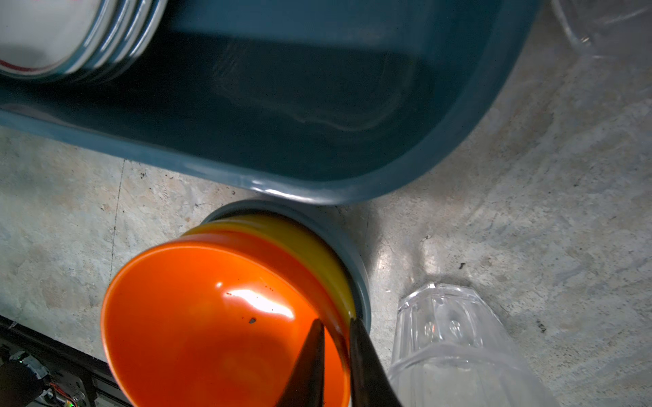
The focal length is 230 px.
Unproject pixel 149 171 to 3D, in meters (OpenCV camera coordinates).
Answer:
(-0.152, -0.022, 0.187)

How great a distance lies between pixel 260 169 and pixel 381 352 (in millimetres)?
168

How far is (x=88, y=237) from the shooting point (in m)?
0.233

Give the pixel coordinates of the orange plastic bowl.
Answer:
(211, 317)

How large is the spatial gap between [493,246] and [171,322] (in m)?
0.184

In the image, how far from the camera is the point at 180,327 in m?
0.122

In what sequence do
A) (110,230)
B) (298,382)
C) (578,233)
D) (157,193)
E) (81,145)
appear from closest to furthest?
(298,382)
(81,145)
(578,233)
(157,193)
(110,230)

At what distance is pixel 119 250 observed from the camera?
226 millimetres

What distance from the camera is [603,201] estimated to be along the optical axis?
0.116 meters

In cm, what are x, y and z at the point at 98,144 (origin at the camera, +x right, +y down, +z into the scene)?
(-9.6, -2.1, 9.3)

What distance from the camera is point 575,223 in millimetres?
122

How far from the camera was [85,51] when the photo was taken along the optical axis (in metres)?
0.111

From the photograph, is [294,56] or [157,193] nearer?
[294,56]

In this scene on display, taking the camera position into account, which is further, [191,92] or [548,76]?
[191,92]

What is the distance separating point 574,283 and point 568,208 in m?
0.044

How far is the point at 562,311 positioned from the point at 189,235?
20.6 cm

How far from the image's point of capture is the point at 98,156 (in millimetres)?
197

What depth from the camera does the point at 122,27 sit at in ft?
0.356
